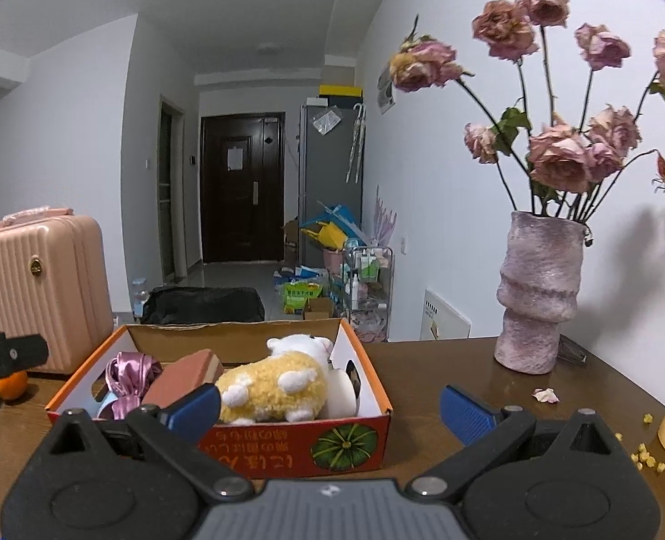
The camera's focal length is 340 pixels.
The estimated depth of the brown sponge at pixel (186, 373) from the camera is 0.29 m.
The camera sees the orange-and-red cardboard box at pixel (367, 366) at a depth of 0.34 m.
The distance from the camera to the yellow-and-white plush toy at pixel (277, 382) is 0.26 m.
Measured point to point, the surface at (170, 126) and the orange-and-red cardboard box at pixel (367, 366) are 4.16 m apart.
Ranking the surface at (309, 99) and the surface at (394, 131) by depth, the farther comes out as the surface at (309, 99).
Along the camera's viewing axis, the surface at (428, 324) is 1.41 m out.
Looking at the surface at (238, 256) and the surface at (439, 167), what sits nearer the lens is the surface at (439, 167).
